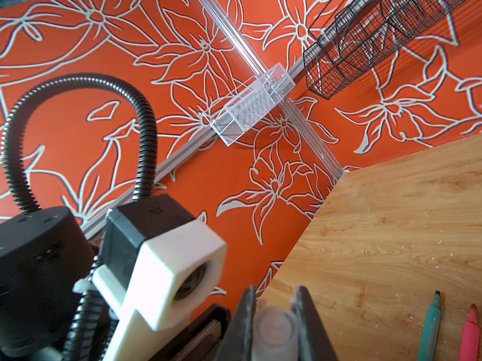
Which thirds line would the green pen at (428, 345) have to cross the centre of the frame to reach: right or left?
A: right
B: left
B
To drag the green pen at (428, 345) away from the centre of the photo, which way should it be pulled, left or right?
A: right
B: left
A
